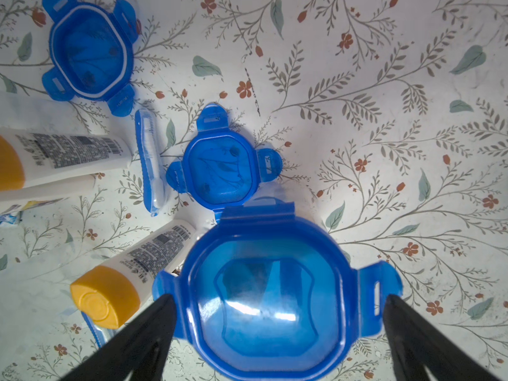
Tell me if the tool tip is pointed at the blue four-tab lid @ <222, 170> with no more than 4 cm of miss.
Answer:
nope
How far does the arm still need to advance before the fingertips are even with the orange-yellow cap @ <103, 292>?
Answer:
~3 cm
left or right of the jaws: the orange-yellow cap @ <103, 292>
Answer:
left
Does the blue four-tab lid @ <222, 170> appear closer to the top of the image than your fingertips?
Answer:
yep
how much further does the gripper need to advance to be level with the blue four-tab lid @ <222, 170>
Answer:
~16 cm
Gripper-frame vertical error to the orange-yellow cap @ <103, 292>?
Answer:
3 cm down
